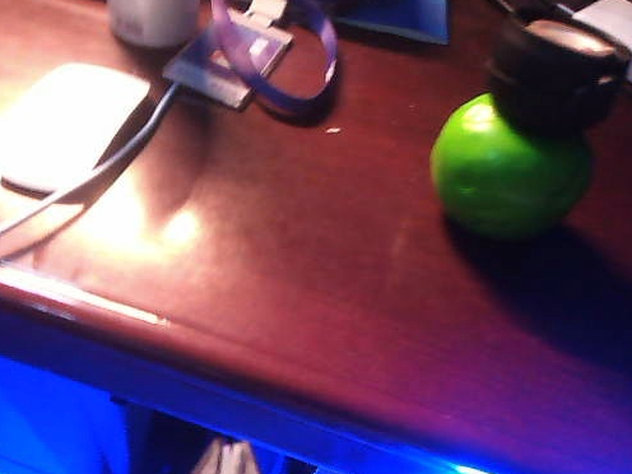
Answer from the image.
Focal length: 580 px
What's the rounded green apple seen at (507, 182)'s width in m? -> roughly 0.077 m
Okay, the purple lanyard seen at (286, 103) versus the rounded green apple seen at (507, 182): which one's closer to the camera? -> the rounded green apple
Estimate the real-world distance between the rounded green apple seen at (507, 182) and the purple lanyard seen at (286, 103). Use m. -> roughly 0.156 m
